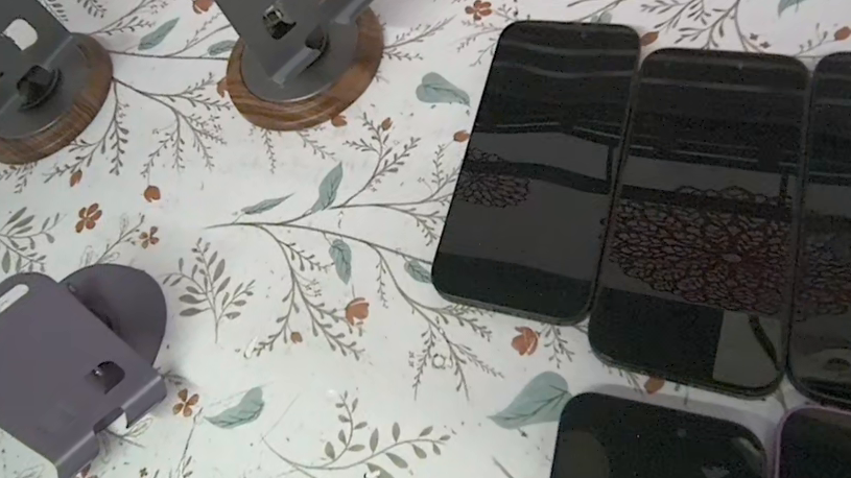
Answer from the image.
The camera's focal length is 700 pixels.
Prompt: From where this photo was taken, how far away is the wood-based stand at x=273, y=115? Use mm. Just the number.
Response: 383

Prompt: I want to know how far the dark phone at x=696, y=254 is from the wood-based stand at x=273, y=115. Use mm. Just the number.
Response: 224

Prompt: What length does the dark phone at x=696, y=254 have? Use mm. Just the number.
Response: 147

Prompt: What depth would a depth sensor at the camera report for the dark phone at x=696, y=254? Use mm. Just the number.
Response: 286

